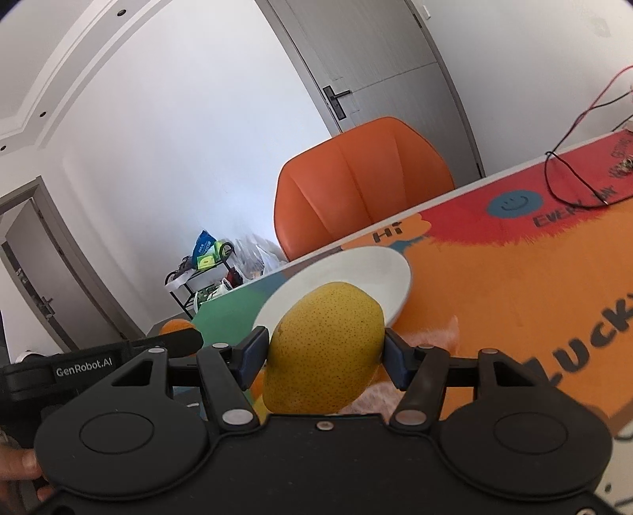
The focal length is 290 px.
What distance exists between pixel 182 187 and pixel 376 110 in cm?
144.1

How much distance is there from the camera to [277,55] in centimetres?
148.9

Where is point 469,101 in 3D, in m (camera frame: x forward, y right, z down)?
(1.424, 0.864, -0.961)

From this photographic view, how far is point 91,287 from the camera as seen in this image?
214.3 cm

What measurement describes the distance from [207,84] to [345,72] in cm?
89.8

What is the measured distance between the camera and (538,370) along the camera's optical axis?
173 mm

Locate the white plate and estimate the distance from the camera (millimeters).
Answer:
(355, 273), 387 millimeters

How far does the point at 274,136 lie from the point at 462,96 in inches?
48.33

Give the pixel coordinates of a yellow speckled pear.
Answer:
(324, 348)

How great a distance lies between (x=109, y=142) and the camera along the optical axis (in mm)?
1739

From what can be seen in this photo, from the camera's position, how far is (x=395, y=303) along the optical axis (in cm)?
28.2

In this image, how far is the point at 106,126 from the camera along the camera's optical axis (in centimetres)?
167.1

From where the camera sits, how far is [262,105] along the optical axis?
165.3 centimetres

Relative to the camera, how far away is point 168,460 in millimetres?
39

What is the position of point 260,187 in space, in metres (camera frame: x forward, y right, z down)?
(1.916, -0.430, -0.502)

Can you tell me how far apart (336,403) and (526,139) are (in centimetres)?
142.5

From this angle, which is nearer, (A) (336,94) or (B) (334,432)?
(B) (334,432)

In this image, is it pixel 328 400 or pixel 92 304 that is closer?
pixel 328 400

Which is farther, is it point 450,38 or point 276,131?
point 276,131
